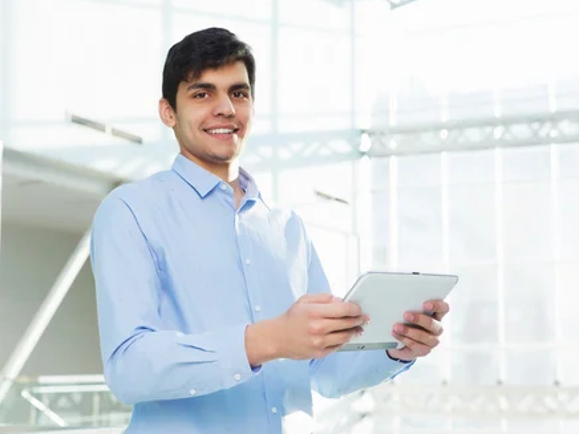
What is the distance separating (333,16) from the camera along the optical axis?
21719mm

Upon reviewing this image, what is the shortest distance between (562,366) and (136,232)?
19431 millimetres

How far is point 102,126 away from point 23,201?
8.09 ft

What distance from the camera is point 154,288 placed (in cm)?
208

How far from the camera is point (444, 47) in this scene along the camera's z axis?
2186cm

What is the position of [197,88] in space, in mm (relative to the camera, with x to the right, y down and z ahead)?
(-210, -293, 2244)

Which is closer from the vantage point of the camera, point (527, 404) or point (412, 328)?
point (412, 328)

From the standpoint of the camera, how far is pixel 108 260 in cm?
207

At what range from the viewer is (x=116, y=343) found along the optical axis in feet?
6.51

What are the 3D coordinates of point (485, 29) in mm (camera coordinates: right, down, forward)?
(4279, -4091, 21402)

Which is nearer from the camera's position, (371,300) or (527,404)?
(371,300)

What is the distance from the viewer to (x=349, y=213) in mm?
21569

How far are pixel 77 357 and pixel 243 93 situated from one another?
1902cm

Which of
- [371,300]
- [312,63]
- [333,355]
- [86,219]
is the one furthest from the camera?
[312,63]

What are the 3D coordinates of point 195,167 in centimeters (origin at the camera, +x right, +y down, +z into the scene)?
(-22, -11, 229)

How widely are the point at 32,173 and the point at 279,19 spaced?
8.26 meters

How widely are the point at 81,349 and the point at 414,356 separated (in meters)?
19.2

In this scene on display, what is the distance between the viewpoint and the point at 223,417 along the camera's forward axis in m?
2.12

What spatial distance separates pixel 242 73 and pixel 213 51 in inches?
3.5

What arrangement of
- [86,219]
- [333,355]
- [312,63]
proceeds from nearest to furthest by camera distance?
1. [333,355]
2. [86,219]
3. [312,63]

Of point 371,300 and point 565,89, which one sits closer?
point 371,300

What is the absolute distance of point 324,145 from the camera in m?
20.6

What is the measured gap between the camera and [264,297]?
2.24 meters
